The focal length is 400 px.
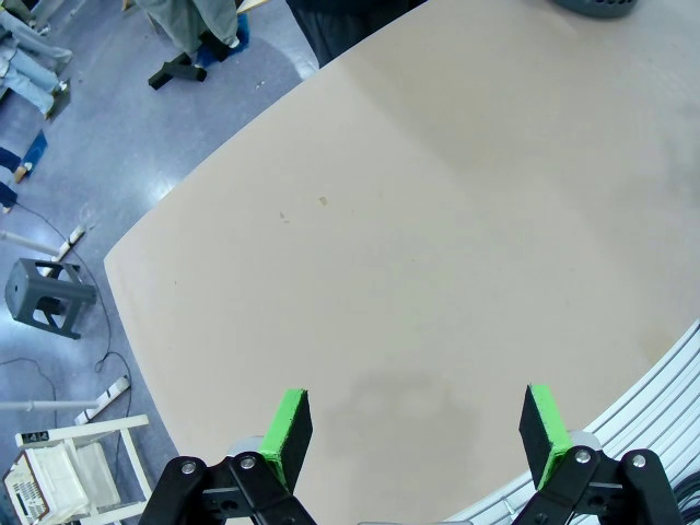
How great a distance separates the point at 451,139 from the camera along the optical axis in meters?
0.46

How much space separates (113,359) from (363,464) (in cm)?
165.9

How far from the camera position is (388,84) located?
0.50m

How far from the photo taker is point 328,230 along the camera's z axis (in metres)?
0.49

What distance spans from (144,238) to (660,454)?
77.9cm

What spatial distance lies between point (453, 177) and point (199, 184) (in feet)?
1.21

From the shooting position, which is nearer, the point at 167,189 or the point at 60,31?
the point at 167,189

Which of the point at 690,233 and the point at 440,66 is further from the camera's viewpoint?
the point at 440,66

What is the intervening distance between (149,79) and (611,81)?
7.251 ft

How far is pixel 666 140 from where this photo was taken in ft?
1.24

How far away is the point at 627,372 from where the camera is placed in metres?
0.35

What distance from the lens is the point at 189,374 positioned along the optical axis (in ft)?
1.65

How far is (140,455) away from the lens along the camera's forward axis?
1472mm

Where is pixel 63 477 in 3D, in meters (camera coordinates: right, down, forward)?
(-1.062, 0.781, 1.041)

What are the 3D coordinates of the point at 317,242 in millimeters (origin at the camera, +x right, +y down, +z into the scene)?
(-39, -31, 486)

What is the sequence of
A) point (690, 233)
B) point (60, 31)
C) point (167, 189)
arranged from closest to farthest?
1. point (690, 233)
2. point (167, 189)
3. point (60, 31)

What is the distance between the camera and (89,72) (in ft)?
7.19

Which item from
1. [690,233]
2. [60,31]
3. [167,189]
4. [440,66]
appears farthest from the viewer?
[60,31]

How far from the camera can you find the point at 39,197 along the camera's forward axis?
2065 mm

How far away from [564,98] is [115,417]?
201.2 cm

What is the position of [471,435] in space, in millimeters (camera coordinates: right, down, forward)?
(134, 184, 391)

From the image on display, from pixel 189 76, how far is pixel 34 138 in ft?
5.65

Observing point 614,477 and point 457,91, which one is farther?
point 457,91
